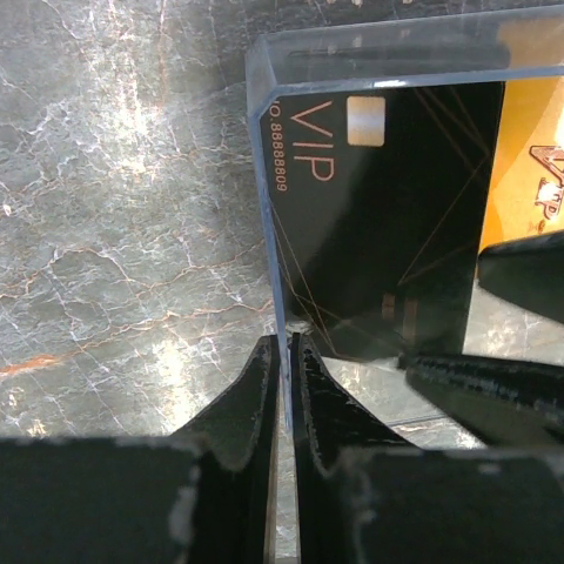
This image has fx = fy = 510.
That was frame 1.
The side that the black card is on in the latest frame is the right.
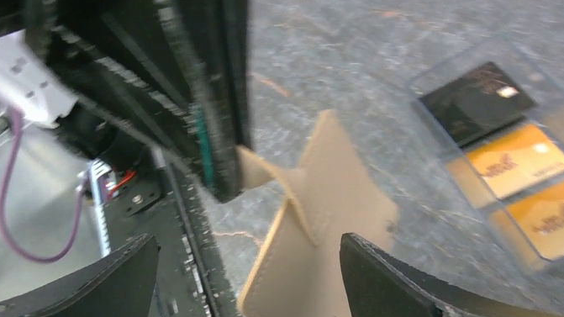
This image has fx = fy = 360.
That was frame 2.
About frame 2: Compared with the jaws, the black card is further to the right in the image.
